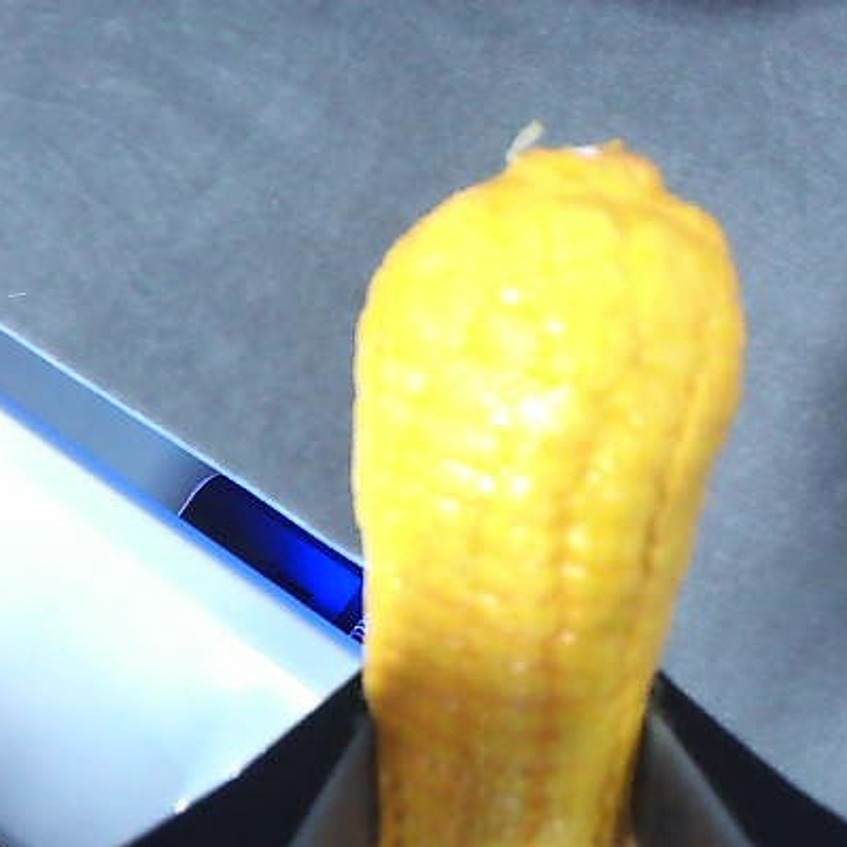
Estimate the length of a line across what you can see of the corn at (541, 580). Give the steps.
Real size: about 3.5 cm
Endpoints: (365, 577), (679, 584)
Apparent size = sqrt((679 - 365)^2 + (584 - 577)^2) = 314 px
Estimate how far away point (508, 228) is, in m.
0.093
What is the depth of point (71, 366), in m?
0.346
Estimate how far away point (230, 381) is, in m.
0.340
